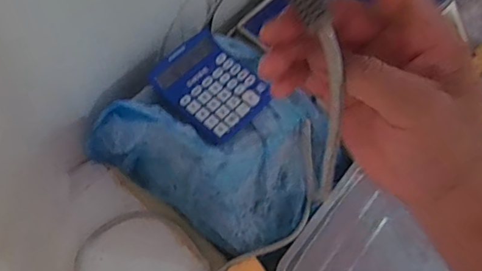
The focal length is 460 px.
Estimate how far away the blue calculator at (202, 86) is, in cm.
64.1
